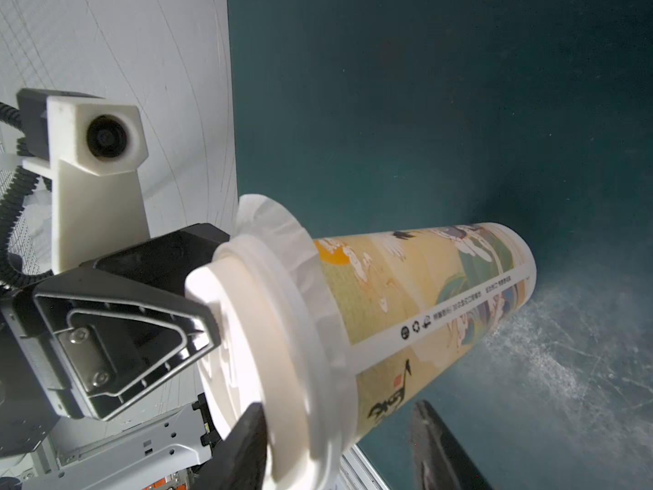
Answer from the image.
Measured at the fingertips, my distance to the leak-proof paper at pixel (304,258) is 2 inches.
